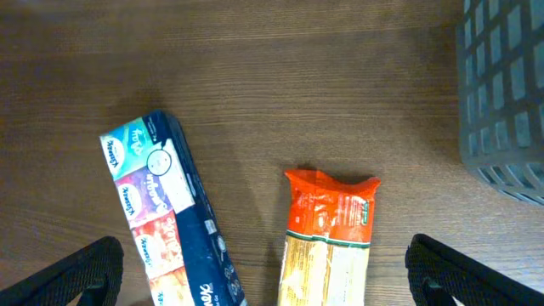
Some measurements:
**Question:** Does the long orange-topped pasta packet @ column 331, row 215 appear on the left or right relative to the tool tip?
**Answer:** right

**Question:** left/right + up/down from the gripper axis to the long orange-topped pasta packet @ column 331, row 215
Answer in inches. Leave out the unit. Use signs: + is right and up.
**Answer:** [2.3, -3.9]

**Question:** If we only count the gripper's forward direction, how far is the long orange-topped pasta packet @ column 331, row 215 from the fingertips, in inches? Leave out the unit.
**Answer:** 5.6

